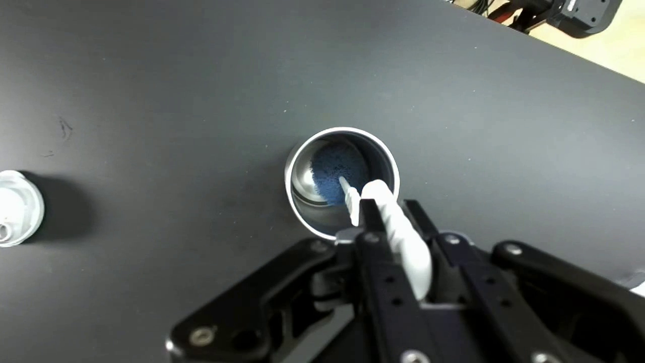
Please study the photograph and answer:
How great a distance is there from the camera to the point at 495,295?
0.302ft

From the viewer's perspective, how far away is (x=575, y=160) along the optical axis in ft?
1.749

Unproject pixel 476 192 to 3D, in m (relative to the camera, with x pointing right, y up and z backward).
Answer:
(0.216, -0.014, -0.525)

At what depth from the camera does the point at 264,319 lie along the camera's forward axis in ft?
0.295

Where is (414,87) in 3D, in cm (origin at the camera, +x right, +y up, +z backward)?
(12.3, 13.1, -50.5)

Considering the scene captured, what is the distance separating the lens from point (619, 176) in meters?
0.541

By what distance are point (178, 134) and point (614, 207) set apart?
627 millimetres

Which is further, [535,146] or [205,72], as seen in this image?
[535,146]

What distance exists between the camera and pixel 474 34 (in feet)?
1.663

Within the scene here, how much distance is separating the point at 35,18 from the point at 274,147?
0.334 meters

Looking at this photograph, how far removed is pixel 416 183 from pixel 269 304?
44.7 centimetres

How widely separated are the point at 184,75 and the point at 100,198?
0.195 m

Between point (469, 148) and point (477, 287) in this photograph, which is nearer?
point (477, 287)

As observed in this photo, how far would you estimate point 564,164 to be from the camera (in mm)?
532

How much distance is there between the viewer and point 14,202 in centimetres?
46.2

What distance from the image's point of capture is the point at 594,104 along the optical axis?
529 millimetres

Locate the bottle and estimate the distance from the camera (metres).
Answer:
[15, 208], 0.462 metres

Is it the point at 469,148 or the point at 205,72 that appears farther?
the point at 469,148
